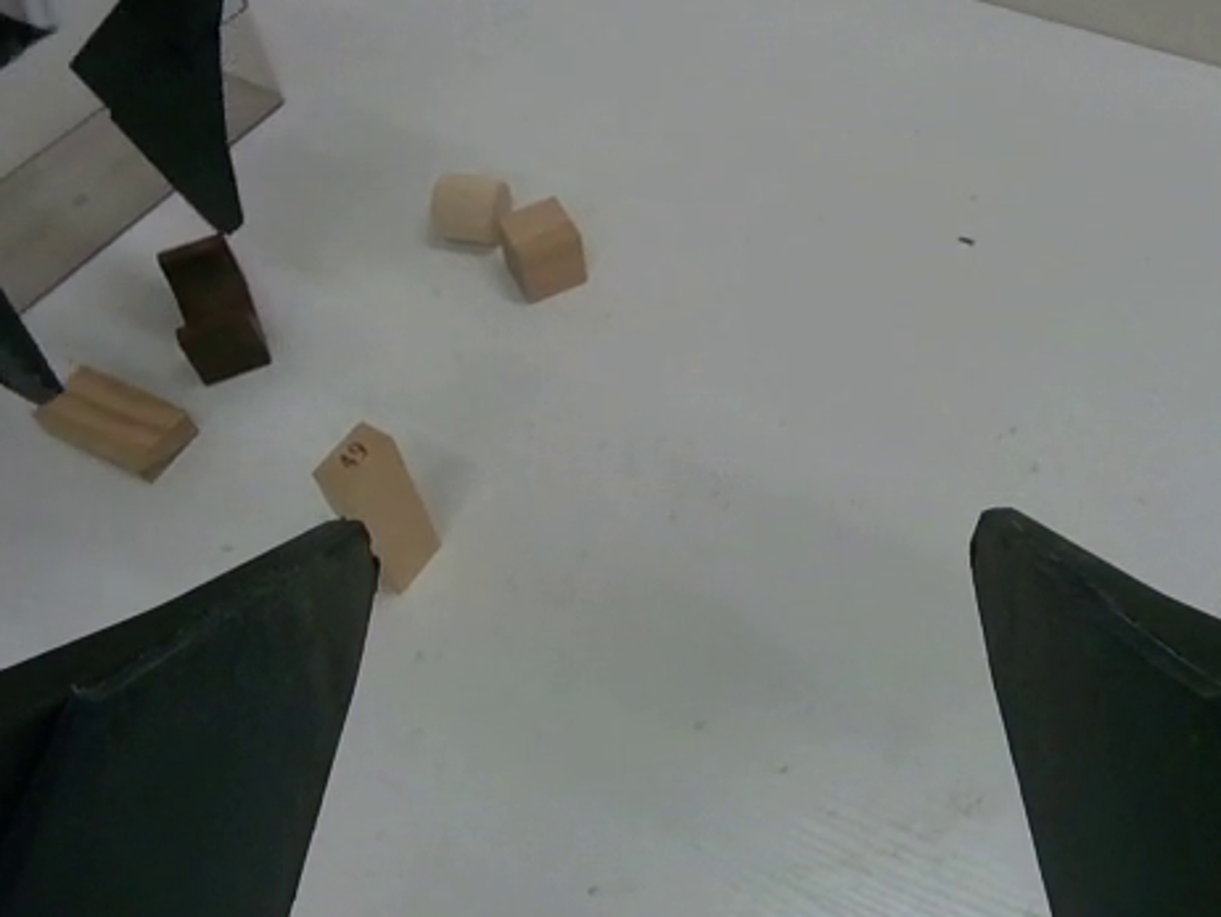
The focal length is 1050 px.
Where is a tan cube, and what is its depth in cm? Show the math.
Location: (540, 236)
Edge pixels: (528, 208), (560, 292)
Size in pixels = sqrt((560 - 528)**2 + (292 - 208)**2) = 90 px
Physical size ~ 4.0 cm
Distance = focal length * physical size / size in pixels = 1050 * 4.0 / 90 = 46.7 cm
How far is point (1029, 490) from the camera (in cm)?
41.6
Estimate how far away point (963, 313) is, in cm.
47.0
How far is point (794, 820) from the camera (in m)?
0.342
